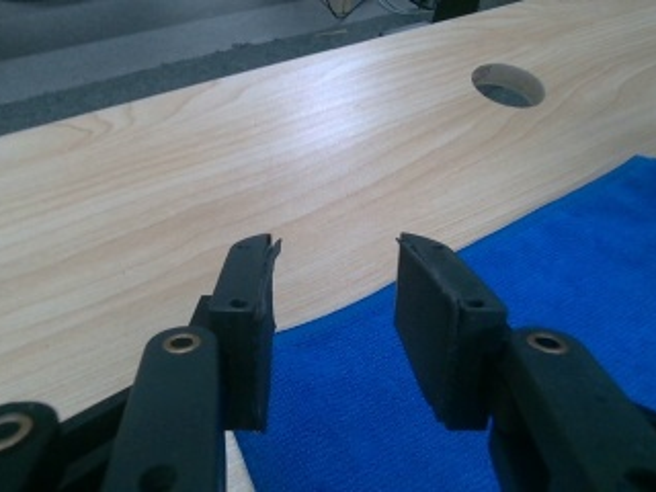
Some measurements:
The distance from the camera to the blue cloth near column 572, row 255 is 22.9 centimeters.
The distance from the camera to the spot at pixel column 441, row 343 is 8.1 centimeters.
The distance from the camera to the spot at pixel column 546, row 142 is 28.0 centimeters.
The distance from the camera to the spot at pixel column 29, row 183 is 21.7 centimeters.
